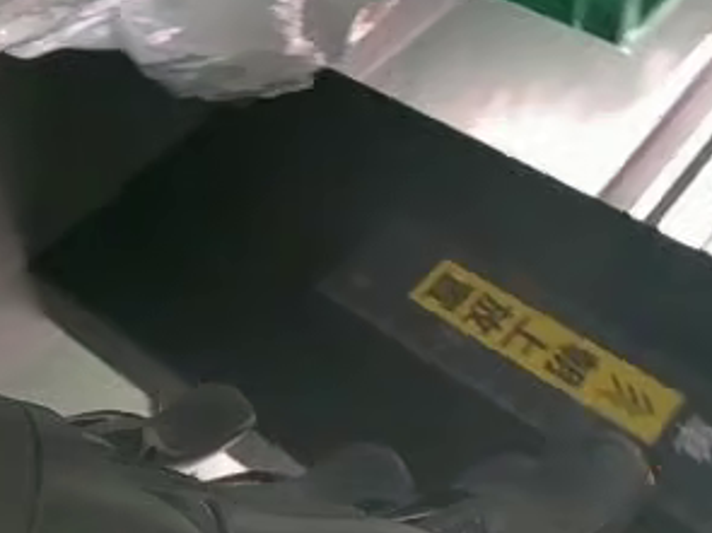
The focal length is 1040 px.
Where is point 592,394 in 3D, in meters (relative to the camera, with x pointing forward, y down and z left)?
(0.308, 0.037, -0.070)

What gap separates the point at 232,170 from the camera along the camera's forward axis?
375mm

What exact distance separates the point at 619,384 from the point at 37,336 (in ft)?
0.683

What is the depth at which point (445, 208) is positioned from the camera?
1.172ft

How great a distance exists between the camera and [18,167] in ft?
1.089

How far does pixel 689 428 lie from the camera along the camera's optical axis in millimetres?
299

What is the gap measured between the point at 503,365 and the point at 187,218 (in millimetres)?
122

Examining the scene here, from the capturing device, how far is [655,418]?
0.991 ft

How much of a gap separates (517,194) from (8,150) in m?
0.169

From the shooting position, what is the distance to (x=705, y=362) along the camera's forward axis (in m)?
0.313

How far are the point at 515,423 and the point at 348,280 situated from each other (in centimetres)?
7.3

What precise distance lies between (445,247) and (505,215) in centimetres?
2.5

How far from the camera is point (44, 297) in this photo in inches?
14.35

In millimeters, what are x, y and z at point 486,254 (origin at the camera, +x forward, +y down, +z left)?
(343, -4, -43)

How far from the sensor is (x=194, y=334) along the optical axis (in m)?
0.330

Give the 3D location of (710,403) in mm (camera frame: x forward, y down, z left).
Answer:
(304, 40, -104)

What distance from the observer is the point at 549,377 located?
0.312 meters
